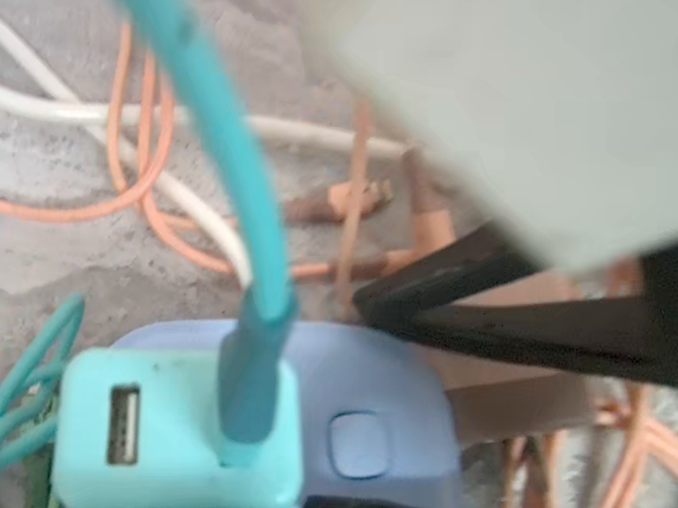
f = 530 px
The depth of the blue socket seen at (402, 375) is 5.7 in.
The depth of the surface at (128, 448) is 3.0 in.
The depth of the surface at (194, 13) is 7.9 in.
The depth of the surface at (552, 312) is 5.4 in.
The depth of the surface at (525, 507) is 6.8 in.
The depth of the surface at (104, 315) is 6.1 in.
